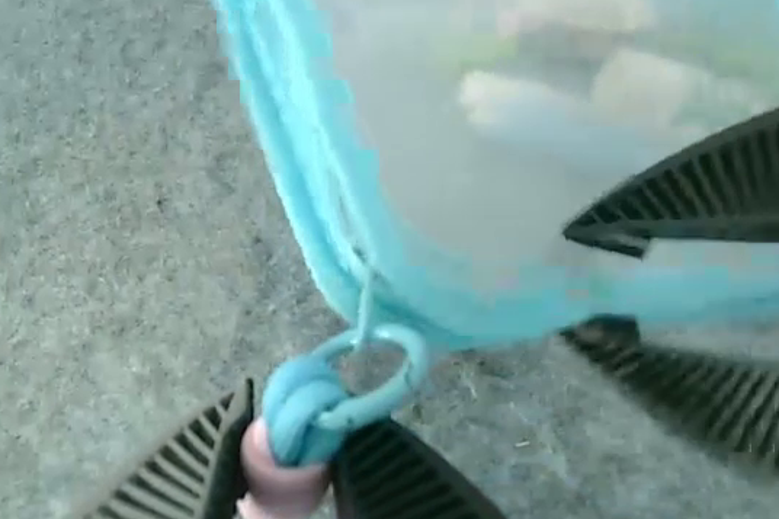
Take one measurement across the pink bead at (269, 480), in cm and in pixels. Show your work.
Real size ~ 1.6 cm
Edge pixels: (241, 460), (312, 512)
Size in pixels = sqrt((312 - 241)**2 + (512 - 460)**2) = 88 px
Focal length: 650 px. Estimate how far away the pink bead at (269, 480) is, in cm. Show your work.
Depth = focal length * real size / size in pixels = 650 * 1.6 / 88 = 11.8 cm
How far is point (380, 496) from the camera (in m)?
0.10
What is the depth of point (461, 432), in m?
0.22
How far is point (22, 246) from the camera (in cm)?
27.9
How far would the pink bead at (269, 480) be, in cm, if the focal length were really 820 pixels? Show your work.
Depth = focal length * real size / size in pixels = 820 * 1.6 / 88 = 14.9 cm
